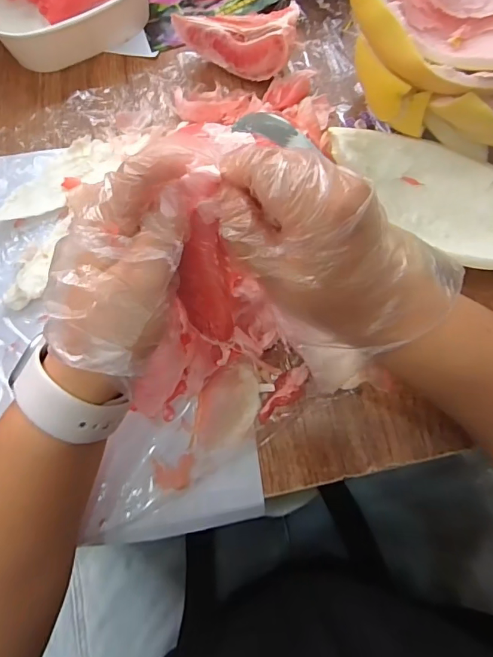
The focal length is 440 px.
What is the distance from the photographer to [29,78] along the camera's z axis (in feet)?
1.243

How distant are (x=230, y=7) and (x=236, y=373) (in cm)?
35.5

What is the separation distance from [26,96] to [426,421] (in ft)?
1.414

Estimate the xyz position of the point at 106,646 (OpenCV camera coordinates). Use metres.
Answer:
(-0.139, 0.290, 0.523)

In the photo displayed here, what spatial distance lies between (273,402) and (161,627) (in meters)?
0.328

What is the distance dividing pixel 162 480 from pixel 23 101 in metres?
0.348

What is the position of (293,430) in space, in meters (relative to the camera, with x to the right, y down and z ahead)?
(0.029, 0.058, 0.316)

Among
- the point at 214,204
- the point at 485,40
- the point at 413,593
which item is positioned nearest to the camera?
the point at 214,204

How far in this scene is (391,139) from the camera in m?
0.326

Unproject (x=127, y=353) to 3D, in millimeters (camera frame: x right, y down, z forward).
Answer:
(-54, 7, 207)

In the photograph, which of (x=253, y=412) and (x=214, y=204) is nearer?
(x=214, y=204)

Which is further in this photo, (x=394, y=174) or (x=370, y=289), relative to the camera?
(x=394, y=174)

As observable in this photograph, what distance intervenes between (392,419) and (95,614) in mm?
403

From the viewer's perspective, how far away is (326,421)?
12.48 inches

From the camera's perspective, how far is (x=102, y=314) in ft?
0.673

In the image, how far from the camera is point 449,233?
1.061 feet

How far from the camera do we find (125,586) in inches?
21.85

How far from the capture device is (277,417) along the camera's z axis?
0.316m

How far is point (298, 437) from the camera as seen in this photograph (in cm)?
31.5

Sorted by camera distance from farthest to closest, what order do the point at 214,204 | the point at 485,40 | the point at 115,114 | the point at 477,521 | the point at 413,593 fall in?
the point at 477,521, the point at 413,593, the point at 115,114, the point at 485,40, the point at 214,204

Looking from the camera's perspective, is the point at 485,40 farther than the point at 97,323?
Yes

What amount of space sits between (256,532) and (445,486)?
22.2 cm

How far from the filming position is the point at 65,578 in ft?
0.947
